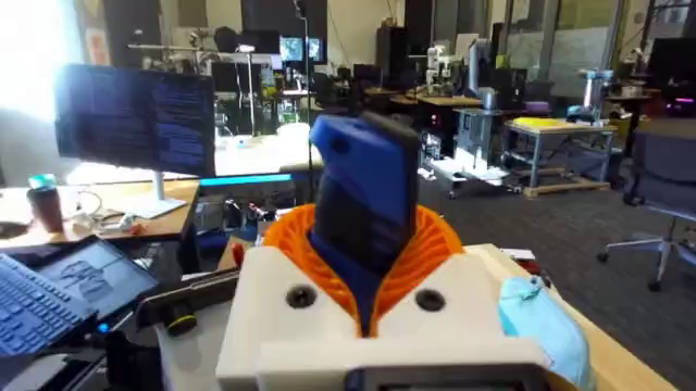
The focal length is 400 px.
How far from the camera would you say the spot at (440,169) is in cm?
434cm
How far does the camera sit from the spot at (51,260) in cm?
93cm
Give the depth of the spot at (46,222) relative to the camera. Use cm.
133cm
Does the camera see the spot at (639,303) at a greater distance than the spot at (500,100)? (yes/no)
no
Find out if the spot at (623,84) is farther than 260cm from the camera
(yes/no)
yes
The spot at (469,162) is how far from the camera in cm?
451cm
